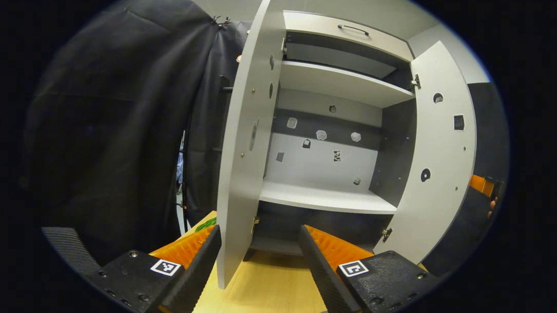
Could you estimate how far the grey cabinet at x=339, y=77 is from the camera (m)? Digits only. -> 0.443
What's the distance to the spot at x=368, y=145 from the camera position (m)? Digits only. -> 0.643
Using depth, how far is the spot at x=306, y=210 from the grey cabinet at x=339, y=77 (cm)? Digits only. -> 58.0
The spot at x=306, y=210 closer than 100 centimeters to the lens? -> yes
